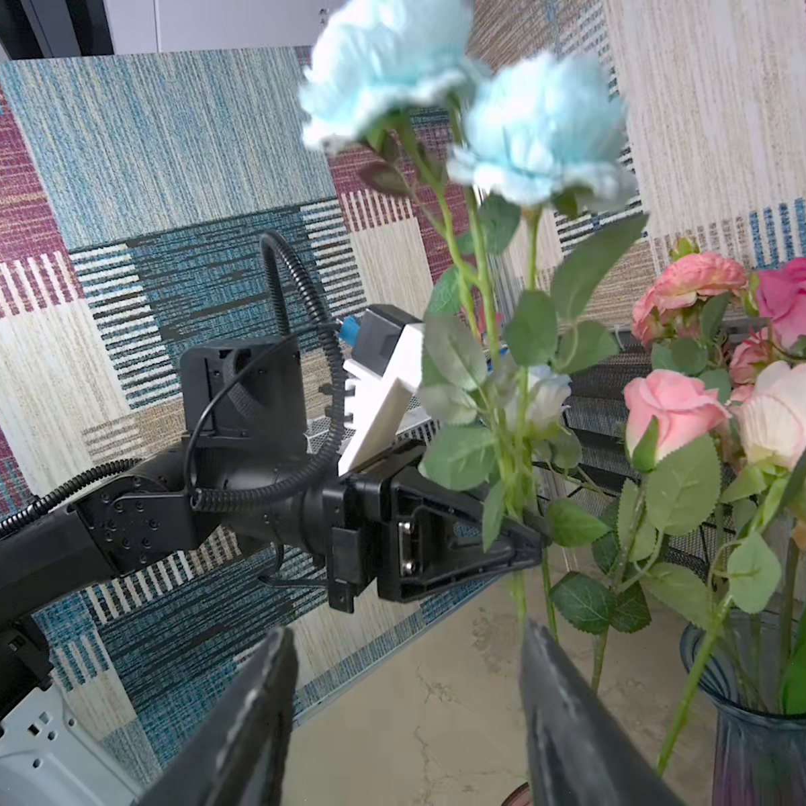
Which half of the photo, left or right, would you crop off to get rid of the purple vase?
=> right
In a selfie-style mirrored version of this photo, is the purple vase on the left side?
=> yes
